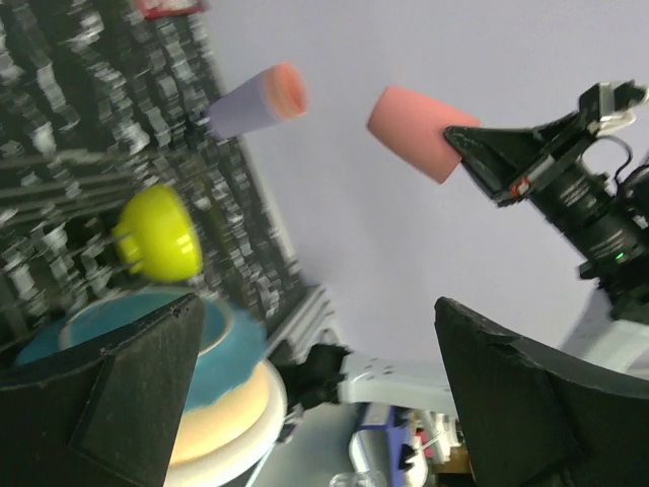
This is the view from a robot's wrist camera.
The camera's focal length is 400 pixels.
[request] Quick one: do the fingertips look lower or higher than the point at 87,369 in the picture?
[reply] Higher.
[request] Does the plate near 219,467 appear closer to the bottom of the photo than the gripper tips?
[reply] Yes.
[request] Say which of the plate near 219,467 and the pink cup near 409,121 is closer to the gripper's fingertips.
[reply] The plate.
